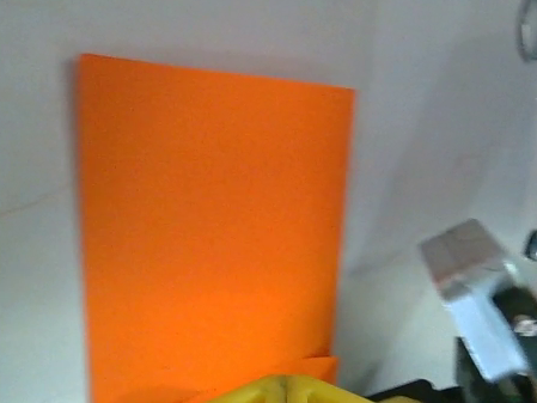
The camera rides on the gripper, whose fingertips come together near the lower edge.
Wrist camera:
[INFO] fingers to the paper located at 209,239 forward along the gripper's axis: 6 centimeters
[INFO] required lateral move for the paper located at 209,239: left
